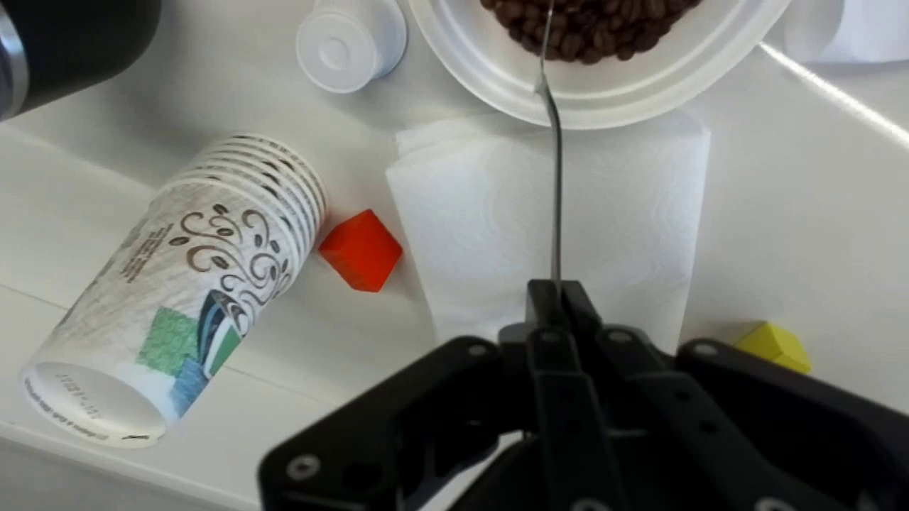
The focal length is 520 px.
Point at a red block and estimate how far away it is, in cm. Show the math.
Location: (360, 250)
Endpoints: (338, 224), (387, 277)
Size in pixels = sqrt((387 - 338)^2 + (277 - 224)^2) = 72 px
Actual size: about 4.9 cm
Distance = focal length * actual size / size in pixels = 520 * 4.9 / 72 = 35.4 cm
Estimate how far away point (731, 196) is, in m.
0.311
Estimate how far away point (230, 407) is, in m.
0.467
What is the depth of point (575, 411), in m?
0.093
